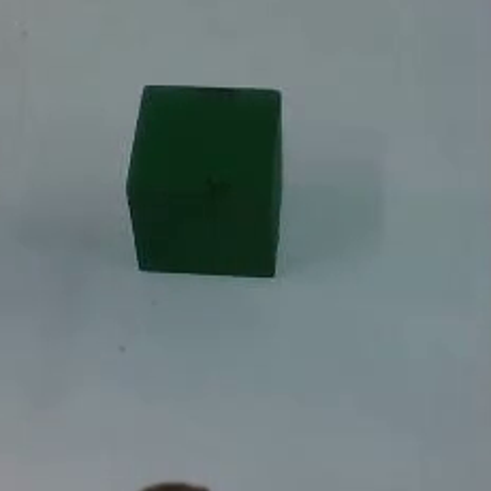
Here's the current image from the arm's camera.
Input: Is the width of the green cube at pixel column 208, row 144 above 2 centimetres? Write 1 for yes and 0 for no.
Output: 1
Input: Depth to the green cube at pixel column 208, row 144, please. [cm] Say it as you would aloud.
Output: forty-three centimetres
